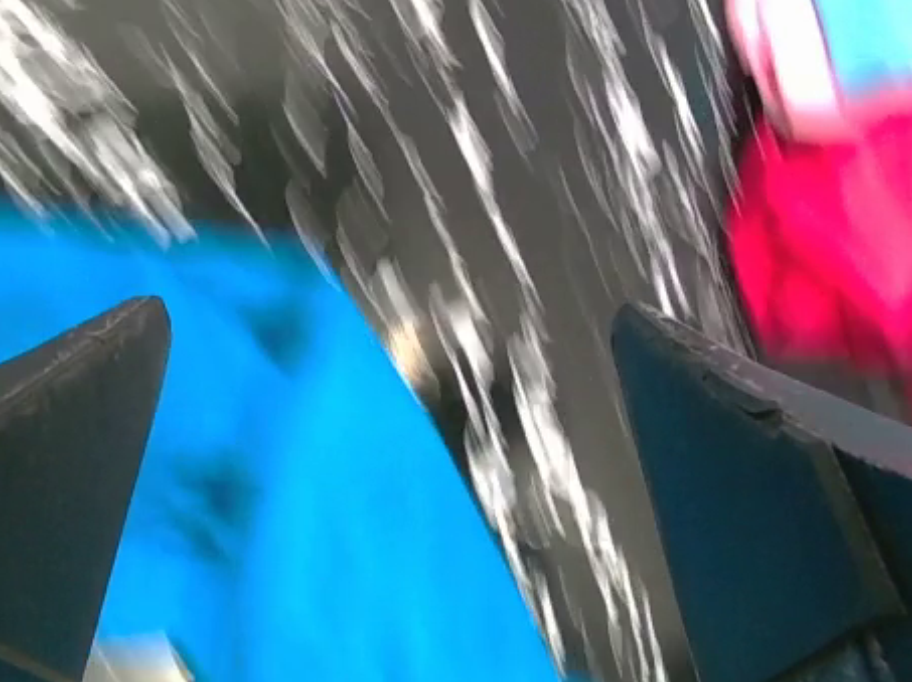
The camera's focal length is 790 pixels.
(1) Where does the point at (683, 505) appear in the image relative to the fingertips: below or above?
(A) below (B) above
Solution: (A)
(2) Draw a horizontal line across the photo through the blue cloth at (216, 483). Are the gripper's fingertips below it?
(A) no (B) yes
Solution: (A)
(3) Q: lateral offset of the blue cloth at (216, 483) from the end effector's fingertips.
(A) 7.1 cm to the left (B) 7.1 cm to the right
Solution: (A)
